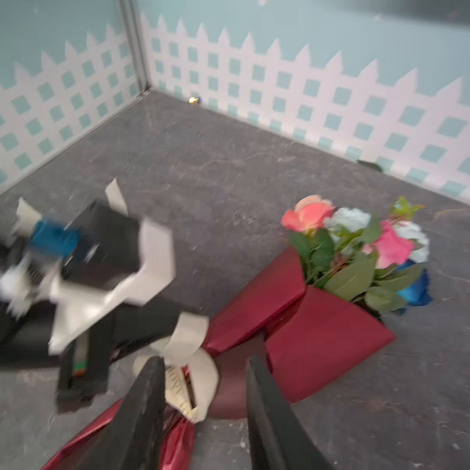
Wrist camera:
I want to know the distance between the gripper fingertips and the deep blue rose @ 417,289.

33.5 centimeters in a straight line.

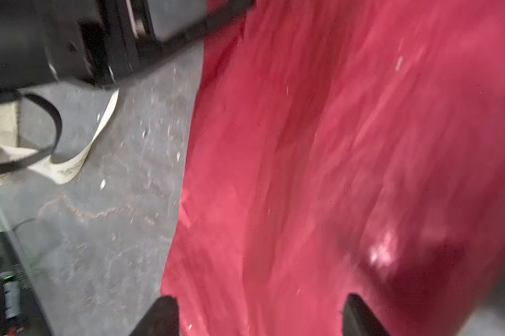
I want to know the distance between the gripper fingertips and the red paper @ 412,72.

10.8 centimeters in a straight line.

